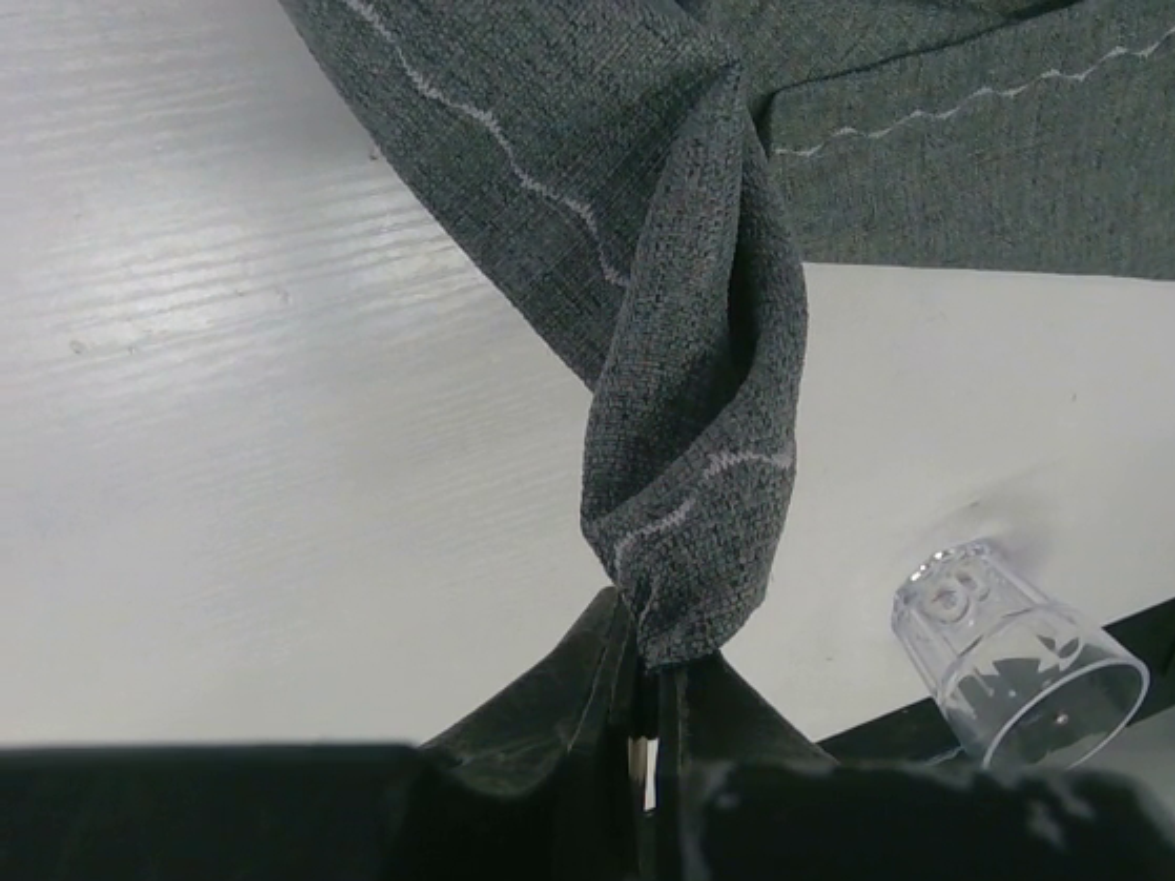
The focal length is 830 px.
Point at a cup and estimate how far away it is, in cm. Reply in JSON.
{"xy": [1035, 684], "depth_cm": 34.0}
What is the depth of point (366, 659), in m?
0.309
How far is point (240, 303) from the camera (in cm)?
21.7
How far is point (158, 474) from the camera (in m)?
0.238
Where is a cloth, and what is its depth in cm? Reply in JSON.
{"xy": [627, 158], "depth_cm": 14.7}
